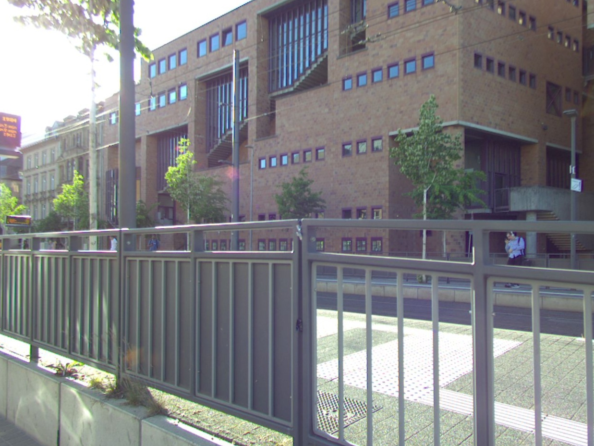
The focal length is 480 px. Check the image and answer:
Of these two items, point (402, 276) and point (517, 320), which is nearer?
point (517, 320)

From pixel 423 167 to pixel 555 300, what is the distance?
5.45 m

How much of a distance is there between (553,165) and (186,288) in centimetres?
3074

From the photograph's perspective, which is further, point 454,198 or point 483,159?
point 483,159

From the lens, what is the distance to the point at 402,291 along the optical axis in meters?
12.6

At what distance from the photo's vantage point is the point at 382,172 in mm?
30734

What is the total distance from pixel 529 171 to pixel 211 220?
114ft

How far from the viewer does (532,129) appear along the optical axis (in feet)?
105

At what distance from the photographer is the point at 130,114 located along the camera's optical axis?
317 cm

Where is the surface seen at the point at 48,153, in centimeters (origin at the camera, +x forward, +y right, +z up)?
(6781, -3472, 939)

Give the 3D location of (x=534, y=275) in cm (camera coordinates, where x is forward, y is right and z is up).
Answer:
(1327, 664, -142)

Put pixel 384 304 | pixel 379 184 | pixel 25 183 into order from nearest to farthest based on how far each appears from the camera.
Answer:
pixel 384 304 → pixel 379 184 → pixel 25 183

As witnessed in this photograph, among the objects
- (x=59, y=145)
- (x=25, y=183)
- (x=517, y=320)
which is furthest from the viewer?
(x=25, y=183)

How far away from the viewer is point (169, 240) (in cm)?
4862

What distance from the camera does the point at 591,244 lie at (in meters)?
32.3

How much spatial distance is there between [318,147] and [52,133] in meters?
49.3

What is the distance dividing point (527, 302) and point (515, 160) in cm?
2547

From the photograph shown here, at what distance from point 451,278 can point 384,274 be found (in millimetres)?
2353

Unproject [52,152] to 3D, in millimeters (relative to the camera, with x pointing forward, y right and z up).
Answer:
(67310, -33974, 9544)

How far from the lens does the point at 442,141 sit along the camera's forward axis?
14.3 metres

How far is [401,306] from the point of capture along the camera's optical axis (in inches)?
434

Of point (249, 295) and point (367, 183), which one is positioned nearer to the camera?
point (249, 295)

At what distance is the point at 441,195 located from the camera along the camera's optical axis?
2496 cm
